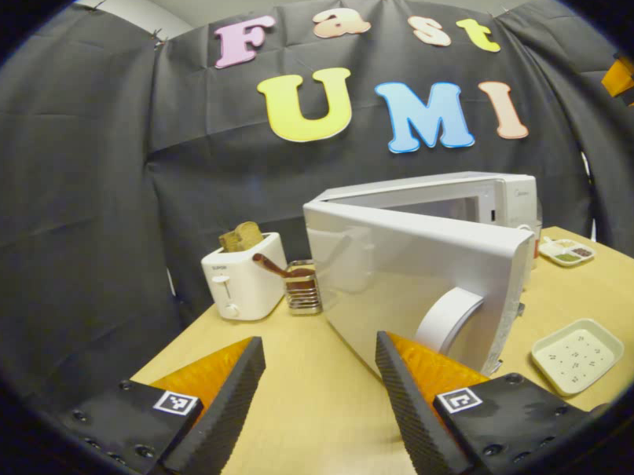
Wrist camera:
how about point (x=298, y=194), is it farther than 100 cm from the camera
nope
Tell me the distance from the camera to point (x=209, y=367).
10.2 cm from the camera.
Figure out whether point (x=245, y=264) or point (x=448, y=274) is nearer the camera.
Point (x=448, y=274), it seems.
I want to know how far point (x=313, y=384) is from the camera.
32.0 cm.
What depth does the camera see point (x=434, y=98) at?
It's roughly 75.2 cm from the lens.
I want to know how far point (x=218, y=209) is from the camera.
Approximately 85.2 cm.
